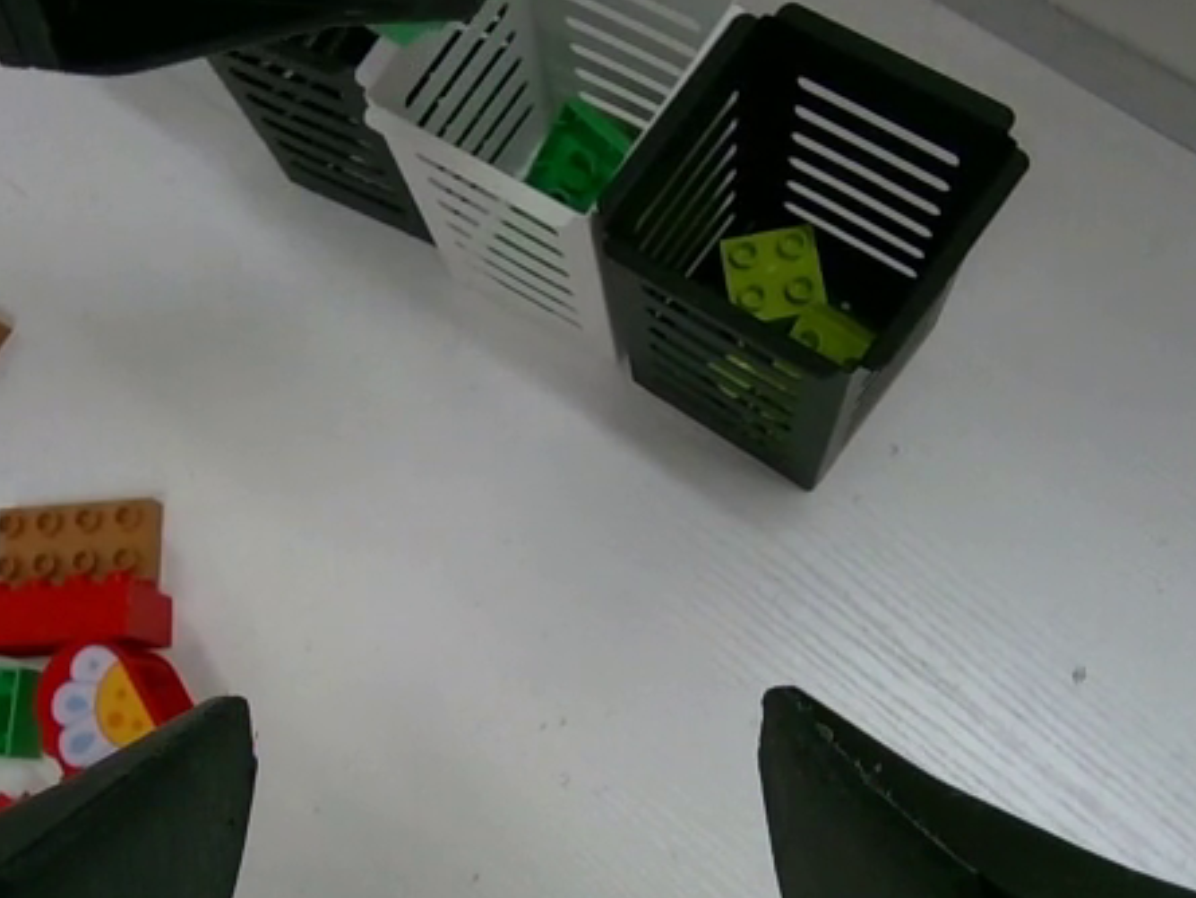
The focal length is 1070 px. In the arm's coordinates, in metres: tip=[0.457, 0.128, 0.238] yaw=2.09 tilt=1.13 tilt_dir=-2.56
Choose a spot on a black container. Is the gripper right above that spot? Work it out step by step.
Black container: pixel (821, 194)
Going straight down, the gripper lands at: (616, 793)
Gap right in the picture ~ 0.073 m
Gap up in the picture ~ 0.185 m
Picture right, in the arm's axes = (cos(yaw), sin(yaw)) = (cos(2.09), sin(2.09)) = (-0.496, 0.868)
Picture up, in the arm's axes = (-sin(yaw), cos(yaw)) = (-0.868, -0.496)
Move = gap right * picture right + gap up * picture up = 0.073 * (-0.496, 0.868) + 0.185 * (-0.868, -0.496) = (-0.197, -0.028) m
Goal = tip + move = (0.457, 0.128) + (-0.197, -0.028) = (0.260, 0.100) m
Distance to move = sqrt((-0.197)**2 + (-0.028)**2) = 0.199 m
Lined up (within 0.02 m)? 0.199 >= 0.02, so no
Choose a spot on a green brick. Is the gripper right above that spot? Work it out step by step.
Green brick: pixel (579, 154)
Going straight down, the gripper lands at: (616, 793)
Gap right in the picture ~ -0.004 m
Gap up in the picture ~ 0.206 m
Picture right, in the arm's axes = (cos(yaw), sin(yaw)) = (cos(2.09), sin(2.09)) = (-0.496, 0.868)
Picture up, in the arm's axes = (-sin(yaw), cos(yaw)) = (-0.868, -0.496)
Move = gap right * picture right + gap up * picture up = -0.004 * (-0.496, 0.868) + 0.206 * (-0.868, -0.496) = (-0.177, -0.106) m
Goal = tip + move = (0.457, 0.128) + (-0.177, -0.106) = (0.280, 0.022) m
Distance to move = sqrt((-0.177)**2 + (-0.106)**2) = 0.206 m
Lined up (within 0.02 m)? 0.206 >= 0.02, so no
